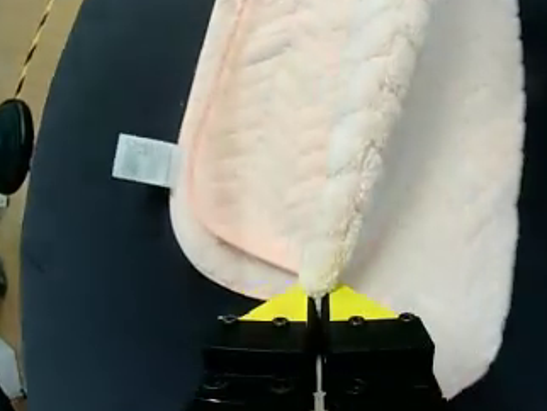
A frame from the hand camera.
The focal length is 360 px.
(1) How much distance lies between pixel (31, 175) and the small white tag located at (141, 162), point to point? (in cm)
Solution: In the real scene, pixel (31, 175) and the small white tag located at (141, 162) are separated by 16.6 cm, point to point.
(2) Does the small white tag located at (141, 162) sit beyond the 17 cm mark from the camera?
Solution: yep
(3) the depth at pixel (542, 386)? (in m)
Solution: Measured from the camera, pixel (542, 386) is 0.170 m away.
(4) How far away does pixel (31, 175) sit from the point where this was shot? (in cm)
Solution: The range from the camera to pixel (31, 175) is 30.1 cm.
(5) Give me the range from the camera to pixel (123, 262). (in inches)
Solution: The estimated depth of pixel (123, 262) from the camera is 10.2 in.
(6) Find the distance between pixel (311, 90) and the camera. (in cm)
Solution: Pixel (311, 90) sits 20.2 cm from the camera.
